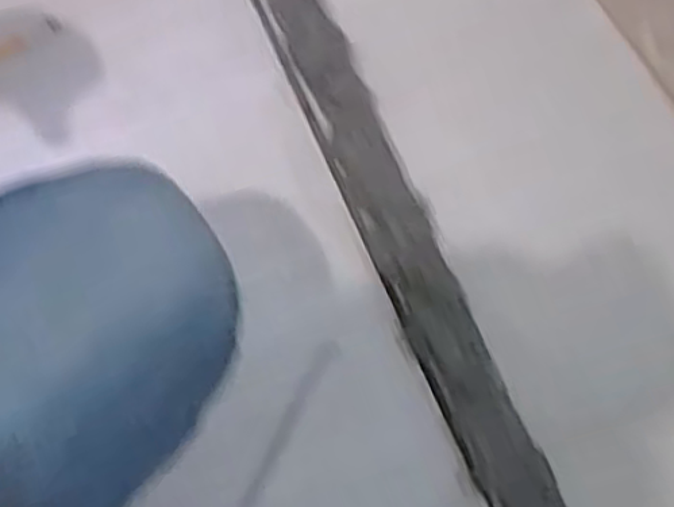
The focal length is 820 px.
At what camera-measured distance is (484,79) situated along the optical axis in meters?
0.699

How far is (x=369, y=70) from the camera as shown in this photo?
0.695 meters

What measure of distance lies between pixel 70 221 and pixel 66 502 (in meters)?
0.126

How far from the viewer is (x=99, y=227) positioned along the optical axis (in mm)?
389

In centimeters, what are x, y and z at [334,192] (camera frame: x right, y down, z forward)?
(-0.3, -4.9, 65.4)

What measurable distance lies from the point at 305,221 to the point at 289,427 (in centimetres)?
16.1

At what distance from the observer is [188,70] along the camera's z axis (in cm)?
67.8

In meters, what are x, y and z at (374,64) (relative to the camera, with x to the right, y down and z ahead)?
(0.032, -0.163, 0.695)

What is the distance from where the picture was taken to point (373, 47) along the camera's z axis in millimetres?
694

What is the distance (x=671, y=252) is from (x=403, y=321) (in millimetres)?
243

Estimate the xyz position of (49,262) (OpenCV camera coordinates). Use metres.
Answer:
(-0.134, 0.004, 0.376)

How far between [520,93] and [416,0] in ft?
0.392

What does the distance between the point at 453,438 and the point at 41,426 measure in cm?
36.6

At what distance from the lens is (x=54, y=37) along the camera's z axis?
2.239ft

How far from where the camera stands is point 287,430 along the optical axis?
661mm

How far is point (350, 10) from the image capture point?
0.690m

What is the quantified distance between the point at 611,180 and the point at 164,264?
450mm

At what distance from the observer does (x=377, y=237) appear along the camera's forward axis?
2.124ft
